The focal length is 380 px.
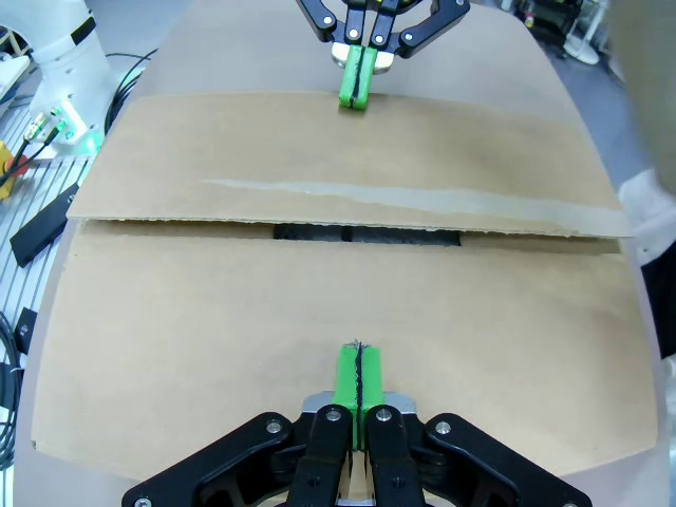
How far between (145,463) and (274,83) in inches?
15.64

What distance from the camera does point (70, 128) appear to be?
0.512 metres

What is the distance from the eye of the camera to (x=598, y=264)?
194mm

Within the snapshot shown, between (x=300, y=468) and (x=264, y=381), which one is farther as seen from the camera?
(x=264, y=381)

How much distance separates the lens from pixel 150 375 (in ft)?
0.503

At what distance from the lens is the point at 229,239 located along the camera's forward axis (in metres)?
0.197

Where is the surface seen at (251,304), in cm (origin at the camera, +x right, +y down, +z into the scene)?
(-3.9, 2.0, 17.0)

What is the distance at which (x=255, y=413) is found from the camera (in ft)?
0.480

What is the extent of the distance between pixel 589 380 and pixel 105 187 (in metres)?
0.284

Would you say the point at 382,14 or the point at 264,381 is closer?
the point at 264,381

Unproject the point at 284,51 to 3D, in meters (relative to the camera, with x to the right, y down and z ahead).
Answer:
(-0.069, -0.270, 0.438)

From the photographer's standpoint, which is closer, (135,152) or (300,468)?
(300,468)

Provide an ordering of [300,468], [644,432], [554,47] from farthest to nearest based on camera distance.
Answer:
[554,47]
[644,432]
[300,468]

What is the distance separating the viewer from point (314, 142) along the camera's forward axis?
0.219 metres

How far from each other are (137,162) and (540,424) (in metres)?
0.260

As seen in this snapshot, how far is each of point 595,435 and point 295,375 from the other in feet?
0.496

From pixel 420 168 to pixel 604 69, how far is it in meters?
3.320

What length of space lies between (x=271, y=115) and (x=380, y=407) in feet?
0.639

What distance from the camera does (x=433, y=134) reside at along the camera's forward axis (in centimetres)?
22.9

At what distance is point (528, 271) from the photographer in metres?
0.189

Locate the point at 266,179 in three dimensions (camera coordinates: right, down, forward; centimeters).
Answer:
(-3.9, -4.5, 20.3)

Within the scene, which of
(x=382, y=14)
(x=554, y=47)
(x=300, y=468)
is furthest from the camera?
(x=554, y=47)

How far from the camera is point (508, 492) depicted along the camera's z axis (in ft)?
0.225
